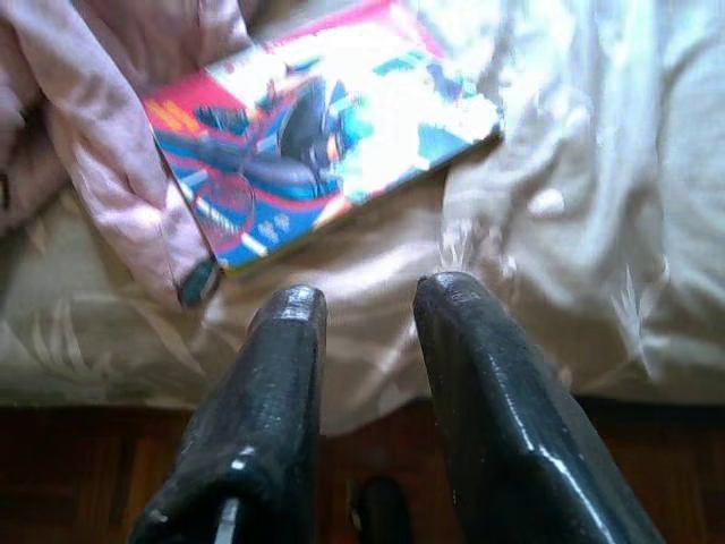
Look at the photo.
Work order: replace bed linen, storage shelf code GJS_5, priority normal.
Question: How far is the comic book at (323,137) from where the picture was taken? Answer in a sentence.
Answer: Relative to the camera, the comic book at (323,137) sits at a depth of 305 millimeters.

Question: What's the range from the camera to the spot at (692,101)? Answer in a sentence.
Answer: Seen from the camera, the spot at (692,101) lies at a depth of 305 millimeters.

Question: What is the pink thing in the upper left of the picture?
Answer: A piece of pink fabric, perhaps clothing

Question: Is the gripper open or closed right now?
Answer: The gripper is open, with a gap between its two dark fingers.

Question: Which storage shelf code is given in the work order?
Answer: GJS_5

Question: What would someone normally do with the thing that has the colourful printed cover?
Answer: It is normally used for reading or looking at pictures.

